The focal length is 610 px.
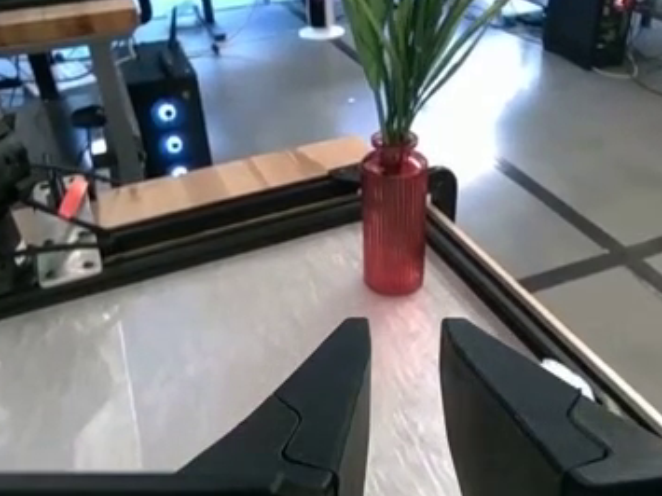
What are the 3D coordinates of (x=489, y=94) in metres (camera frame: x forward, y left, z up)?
(3.074, -0.821, 0.794)

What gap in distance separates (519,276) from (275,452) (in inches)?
73.66

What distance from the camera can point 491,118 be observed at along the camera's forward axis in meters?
2.83

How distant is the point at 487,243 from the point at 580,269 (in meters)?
0.31

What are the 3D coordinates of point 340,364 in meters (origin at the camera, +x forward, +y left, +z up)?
(0.083, -0.001, -0.016)

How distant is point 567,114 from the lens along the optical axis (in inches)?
110.86

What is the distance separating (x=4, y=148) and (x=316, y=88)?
285.7cm

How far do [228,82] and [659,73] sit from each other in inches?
91.76

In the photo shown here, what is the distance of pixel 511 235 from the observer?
6.629ft

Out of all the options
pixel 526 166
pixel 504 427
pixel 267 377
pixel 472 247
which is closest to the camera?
pixel 504 427

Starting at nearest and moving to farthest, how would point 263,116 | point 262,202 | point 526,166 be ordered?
point 262,202
point 526,166
point 263,116

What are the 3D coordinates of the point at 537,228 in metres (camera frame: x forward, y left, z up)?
(2.051, -0.717, 0.068)

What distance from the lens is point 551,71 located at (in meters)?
3.29

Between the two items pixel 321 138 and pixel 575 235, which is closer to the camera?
pixel 575 235

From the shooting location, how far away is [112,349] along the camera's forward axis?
481 mm

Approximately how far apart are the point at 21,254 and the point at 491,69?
322.8 cm

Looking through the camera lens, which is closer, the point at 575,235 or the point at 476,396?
the point at 476,396

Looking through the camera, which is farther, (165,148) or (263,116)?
(263,116)

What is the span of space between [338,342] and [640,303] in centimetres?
184.2

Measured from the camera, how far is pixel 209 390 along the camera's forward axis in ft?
1.44

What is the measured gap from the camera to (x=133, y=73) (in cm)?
207.9

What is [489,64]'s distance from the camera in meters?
3.44

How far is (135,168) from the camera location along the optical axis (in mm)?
1691
